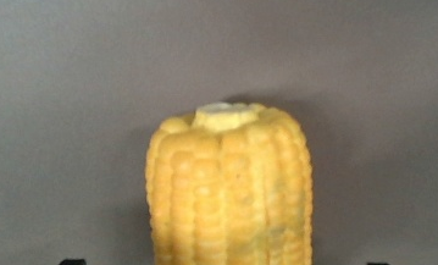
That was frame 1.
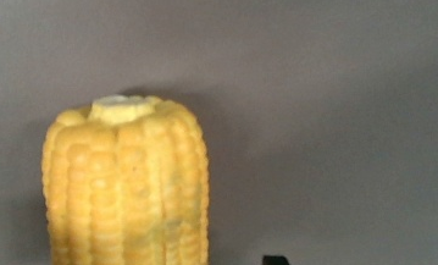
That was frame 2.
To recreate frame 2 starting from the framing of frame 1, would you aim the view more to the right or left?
Right
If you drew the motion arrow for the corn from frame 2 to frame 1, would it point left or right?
Right
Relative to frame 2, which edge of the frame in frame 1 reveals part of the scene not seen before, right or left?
Left
